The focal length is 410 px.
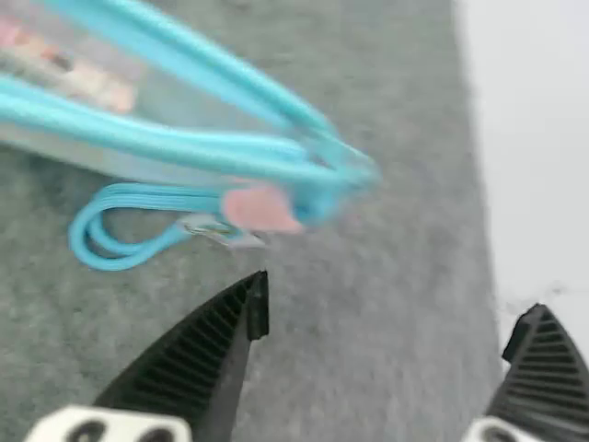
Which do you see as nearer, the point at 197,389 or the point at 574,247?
the point at 197,389

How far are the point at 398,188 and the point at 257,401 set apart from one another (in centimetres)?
19.9

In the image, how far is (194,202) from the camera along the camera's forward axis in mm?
222

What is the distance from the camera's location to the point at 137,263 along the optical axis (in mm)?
214

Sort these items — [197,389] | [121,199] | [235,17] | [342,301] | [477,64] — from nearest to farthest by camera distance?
[197,389] → [121,199] → [235,17] → [342,301] → [477,64]

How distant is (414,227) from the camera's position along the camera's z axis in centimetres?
37.1

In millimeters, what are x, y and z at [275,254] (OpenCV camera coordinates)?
(-19, 22, 271)

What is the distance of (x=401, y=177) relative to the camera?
0.354 m

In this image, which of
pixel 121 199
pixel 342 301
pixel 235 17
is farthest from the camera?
pixel 342 301

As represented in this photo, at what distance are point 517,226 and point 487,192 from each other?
4.6 cm

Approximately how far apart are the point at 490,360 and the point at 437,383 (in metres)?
0.114

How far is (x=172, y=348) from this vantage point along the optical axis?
95mm

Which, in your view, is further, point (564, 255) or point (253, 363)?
point (564, 255)

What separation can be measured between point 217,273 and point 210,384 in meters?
0.160

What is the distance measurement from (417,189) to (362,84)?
0.109 meters

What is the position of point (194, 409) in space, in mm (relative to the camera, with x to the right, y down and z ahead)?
(-21, 37, 81)

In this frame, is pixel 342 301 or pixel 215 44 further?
pixel 342 301

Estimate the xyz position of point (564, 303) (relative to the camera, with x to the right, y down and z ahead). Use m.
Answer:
(0.266, 0.083, 0.424)

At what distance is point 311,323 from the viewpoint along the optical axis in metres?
0.298

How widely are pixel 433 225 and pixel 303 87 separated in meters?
0.190

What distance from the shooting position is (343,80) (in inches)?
11.87

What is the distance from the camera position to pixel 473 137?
0.420 meters

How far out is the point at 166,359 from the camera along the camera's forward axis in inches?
3.61
